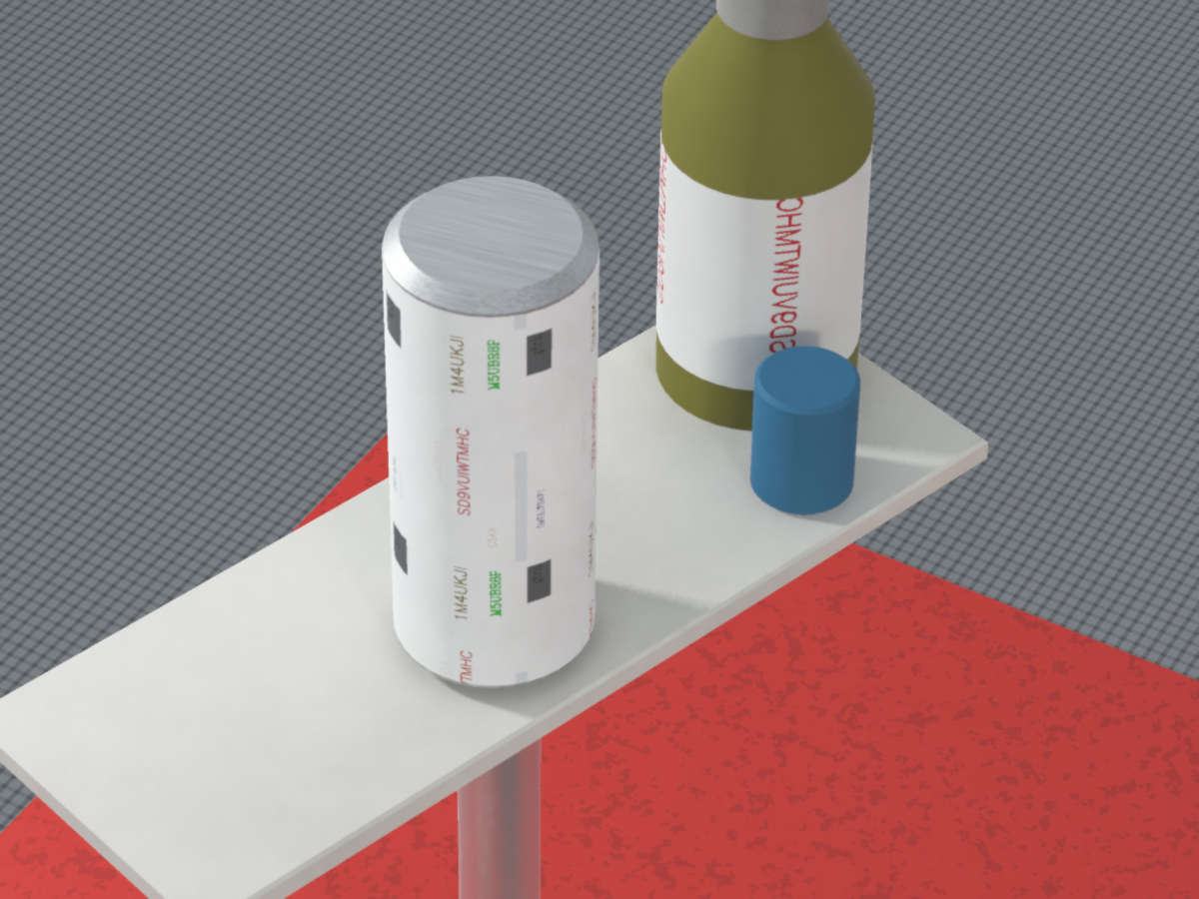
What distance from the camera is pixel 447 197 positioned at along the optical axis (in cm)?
102.8

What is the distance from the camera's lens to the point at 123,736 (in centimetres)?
107.4

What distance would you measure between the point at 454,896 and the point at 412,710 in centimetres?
31.7

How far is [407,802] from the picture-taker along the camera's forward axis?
1059 millimetres

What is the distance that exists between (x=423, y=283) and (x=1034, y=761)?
1.632ft

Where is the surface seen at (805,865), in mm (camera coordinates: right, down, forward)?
(69, 140, 1401)

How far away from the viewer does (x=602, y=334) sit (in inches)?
105.64

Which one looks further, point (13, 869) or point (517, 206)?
point (13, 869)

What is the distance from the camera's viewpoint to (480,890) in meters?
1.190

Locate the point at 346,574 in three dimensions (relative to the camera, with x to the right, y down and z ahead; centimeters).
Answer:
(-6.8, 3.4, 112.1)

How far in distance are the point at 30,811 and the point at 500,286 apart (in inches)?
18.75

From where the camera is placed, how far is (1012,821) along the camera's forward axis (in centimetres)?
141.7

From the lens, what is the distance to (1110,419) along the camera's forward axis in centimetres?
262.6

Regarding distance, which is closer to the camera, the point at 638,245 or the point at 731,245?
the point at 731,245

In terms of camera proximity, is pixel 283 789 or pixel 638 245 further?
pixel 638 245

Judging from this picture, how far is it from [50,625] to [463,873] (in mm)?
1314

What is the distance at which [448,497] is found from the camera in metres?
1.042

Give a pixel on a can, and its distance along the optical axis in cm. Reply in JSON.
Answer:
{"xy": [492, 429], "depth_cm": 102.4}
